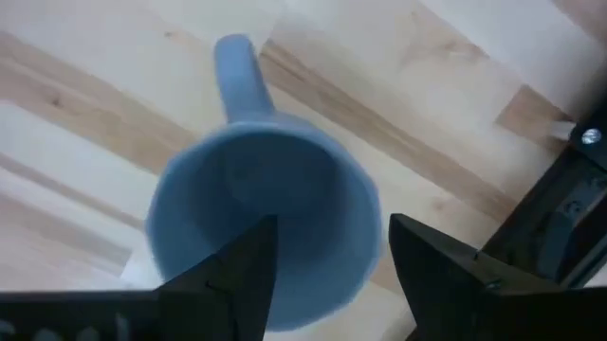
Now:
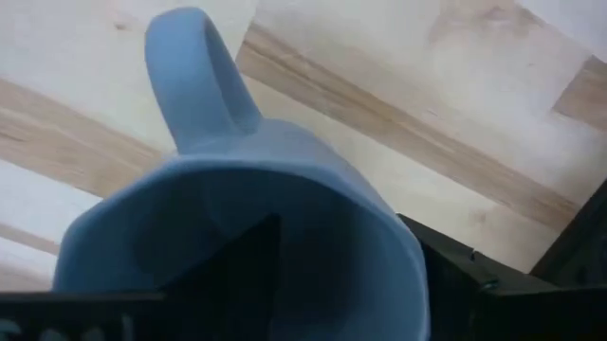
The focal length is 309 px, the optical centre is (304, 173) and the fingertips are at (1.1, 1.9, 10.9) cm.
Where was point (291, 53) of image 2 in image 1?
[297, 63]
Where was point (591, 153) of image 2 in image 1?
[526, 161]
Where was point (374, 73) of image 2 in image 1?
[359, 83]
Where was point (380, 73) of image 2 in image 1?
[364, 84]
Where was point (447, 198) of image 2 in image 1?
[412, 188]
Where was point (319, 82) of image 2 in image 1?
[317, 88]
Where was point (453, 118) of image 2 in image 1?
[419, 123]
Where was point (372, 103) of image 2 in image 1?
[355, 107]
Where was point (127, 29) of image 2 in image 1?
[174, 36]
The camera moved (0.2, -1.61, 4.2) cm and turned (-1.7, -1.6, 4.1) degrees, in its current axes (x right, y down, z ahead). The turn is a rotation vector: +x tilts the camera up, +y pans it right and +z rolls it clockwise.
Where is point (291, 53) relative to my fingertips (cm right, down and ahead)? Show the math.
Match in image 1: (297, 63)
Lens distortion: small
With the camera's turn undone = (297, 63) rotated by (1.7, 1.6, -4.1) degrees = (297, 53)
Disparity in x = 297 - 291 = 6 px, too small to triangulate
Depth by eye ≈ 14.2 cm
Right of the camera = (x - centre x) × depth / focal length = (291 - 304) × 14.2 / 309 = -0.6 cm
Down from the camera = (y - centre y) × depth / focal length = (53 - 173) × 14.2 / 309 = -5.5 cm
From the fingertips = (right, down, depth) - fingertips = (-0.6, -5.5, 14.2) - (1.1, 1.9, 10.9) = (-1.7, -7.4, 3.3) cm
If I closed now, would that point be between the fingertips? no
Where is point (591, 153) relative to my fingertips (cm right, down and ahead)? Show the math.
Match in image 1: (526, 161)
Lens distortion: small
With the camera's turn undone = (526, 161) rotated by (1.7, 1.6, -4.1) degrees = (538, 135)
Disparity in x = 538 - 591 = -53 px
Pixels from centre = 538 - 304 = 234 px
Depth = (focal length × move right - pixels from centre × move ahead) / disparity = (309 × 0.2 - 234 × 4.2) / (-53) = (61.8 - 982.8) / (-53) = -921 / (-53) = 17.4 cm
Right of the camera ≈ 16.4 cm
Down from the camera ≈ -1.1 cm
From the fingertips = (right, down, depth) - fingertips = (16.4, -1.1, 17.4) - (1.1, 1.9, 10.9) = (15.3, -3.0, 6.5) cm
If I closed now, would that point be between the fingertips? no
